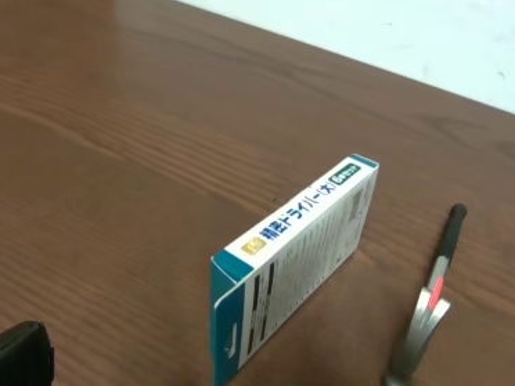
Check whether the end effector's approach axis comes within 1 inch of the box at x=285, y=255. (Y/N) N
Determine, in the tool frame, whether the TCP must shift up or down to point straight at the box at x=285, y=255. down
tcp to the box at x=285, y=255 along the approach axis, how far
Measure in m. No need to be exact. 0.12 meters
